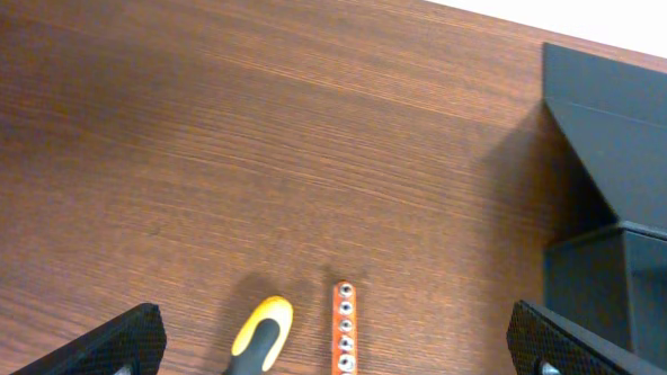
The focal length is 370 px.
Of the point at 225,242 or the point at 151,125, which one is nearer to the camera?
the point at 225,242

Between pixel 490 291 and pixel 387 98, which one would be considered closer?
pixel 490 291

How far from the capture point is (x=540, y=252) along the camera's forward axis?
0.319 meters

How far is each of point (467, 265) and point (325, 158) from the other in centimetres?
15.5

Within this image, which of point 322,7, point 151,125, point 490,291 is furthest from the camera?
point 322,7

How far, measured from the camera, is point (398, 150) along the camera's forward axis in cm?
34.4

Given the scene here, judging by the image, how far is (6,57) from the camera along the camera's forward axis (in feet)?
1.107

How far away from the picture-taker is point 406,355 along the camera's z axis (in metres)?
0.277

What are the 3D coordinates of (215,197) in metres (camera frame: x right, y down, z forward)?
(-0.099, 0.009, 0.308)

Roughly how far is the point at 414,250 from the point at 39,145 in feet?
1.075

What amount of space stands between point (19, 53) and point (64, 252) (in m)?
0.203

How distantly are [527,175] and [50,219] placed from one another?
416 millimetres

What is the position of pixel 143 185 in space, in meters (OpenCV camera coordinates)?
(-0.158, -0.002, 0.306)

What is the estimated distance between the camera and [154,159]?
1.035ft

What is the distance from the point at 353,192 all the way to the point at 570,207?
0.208m

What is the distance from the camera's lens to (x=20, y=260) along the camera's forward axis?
27.4 centimetres

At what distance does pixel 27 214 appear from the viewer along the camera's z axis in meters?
0.287

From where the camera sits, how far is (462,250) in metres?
0.313

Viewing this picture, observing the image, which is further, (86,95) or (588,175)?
(86,95)

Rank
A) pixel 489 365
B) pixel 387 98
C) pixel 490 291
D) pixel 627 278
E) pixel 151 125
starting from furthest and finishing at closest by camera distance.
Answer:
pixel 387 98 > pixel 151 125 > pixel 490 291 > pixel 489 365 > pixel 627 278

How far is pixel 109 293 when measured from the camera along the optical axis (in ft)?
0.892

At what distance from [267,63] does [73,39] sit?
0.185 meters

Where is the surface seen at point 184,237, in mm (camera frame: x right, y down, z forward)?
(-119, 40, 293)
